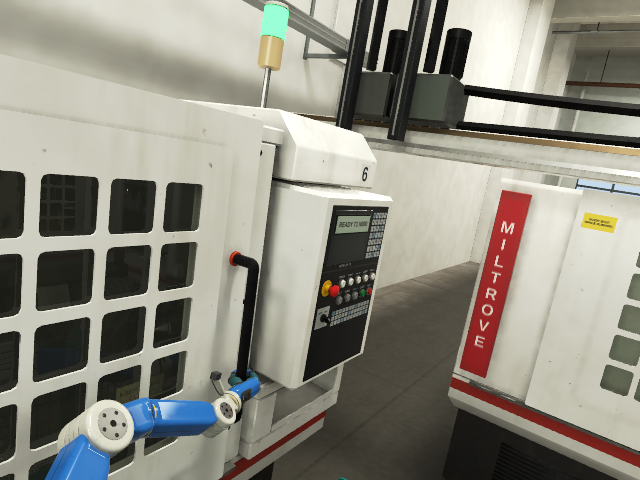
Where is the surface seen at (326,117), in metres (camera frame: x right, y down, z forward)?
(0.037, -0.689, 2.506)

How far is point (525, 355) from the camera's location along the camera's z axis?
7.369ft

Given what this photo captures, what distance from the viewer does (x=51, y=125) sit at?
0.780 metres

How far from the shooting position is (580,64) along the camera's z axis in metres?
16.580

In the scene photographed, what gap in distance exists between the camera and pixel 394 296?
6759 mm

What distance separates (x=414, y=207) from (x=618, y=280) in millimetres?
5536

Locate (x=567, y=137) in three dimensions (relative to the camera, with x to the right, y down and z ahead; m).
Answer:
(1.053, -0.436, 1.897)

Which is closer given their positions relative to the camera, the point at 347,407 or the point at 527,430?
the point at 527,430

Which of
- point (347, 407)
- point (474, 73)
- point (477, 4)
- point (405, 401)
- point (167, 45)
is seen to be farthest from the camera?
point (474, 73)

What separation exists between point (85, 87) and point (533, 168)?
1.753 metres

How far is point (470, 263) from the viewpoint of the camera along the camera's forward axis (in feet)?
35.521

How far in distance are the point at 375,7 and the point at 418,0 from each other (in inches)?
139.66

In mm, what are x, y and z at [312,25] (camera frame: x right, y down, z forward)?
(-59, -1689, 3511)

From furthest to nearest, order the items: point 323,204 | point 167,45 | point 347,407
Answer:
point 347,407 > point 167,45 > point 323,204

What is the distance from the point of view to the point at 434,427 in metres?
3.361

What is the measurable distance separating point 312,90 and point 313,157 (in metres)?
3.385

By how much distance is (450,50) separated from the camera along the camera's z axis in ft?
6.656

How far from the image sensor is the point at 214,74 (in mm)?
3521

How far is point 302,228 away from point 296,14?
2.578 metres

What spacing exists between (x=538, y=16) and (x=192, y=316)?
453.95 inches

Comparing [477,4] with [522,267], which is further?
[477,4]

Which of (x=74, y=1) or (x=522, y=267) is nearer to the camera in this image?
(x=522, y=267)

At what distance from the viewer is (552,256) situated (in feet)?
7.129
